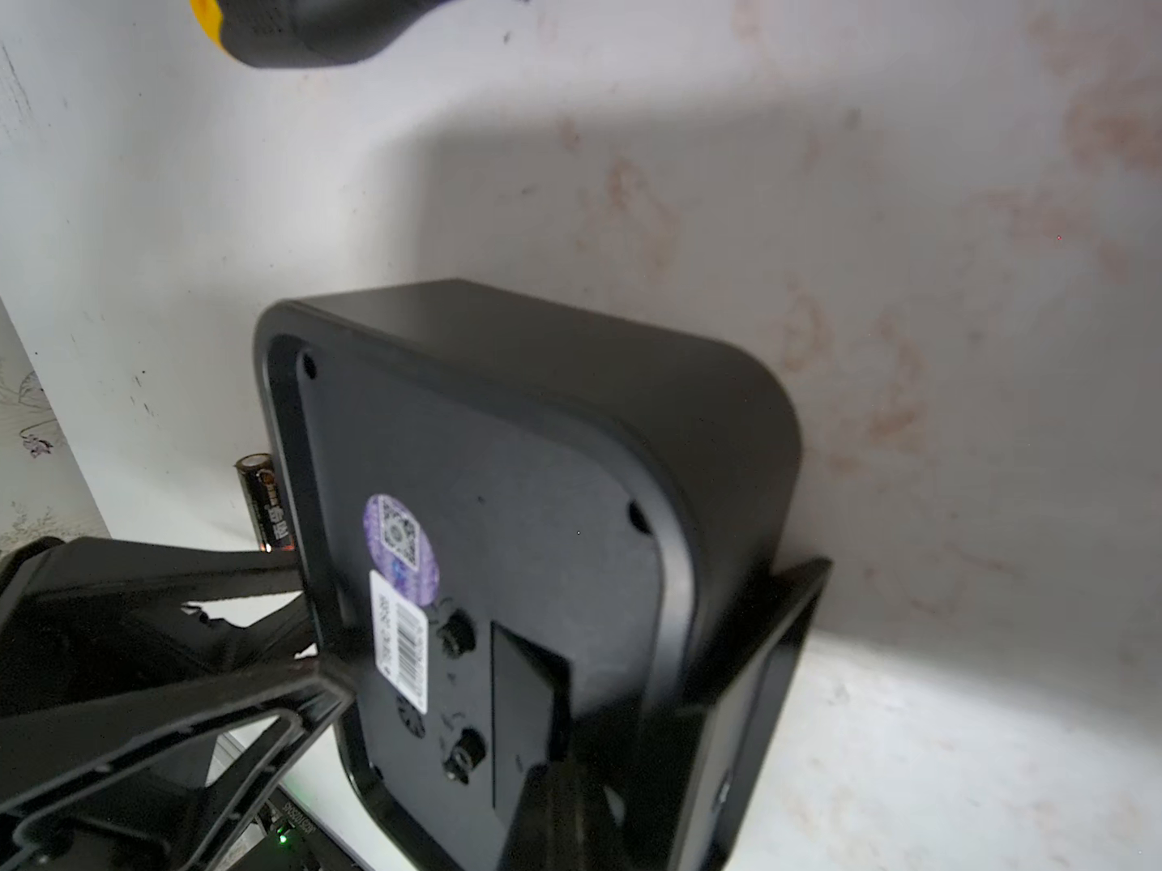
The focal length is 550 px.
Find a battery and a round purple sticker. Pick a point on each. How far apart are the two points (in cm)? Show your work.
Battery: at (258, 477), depth ≈ 20.9 cm
Round purple sticker: at (393, 531), depth ≈ 10.2 cm
Difference across the image ≈ 8.4 cm
Depth difference = 20.9 − 10.2 = 10.7 cm
Straight-line distance = √(difference across the image² + depth difference²) = √(8.4² + 10.7²) = 13.6 cm
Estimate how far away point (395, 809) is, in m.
0.145
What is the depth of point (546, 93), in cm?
9.4
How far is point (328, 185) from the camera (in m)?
0.139
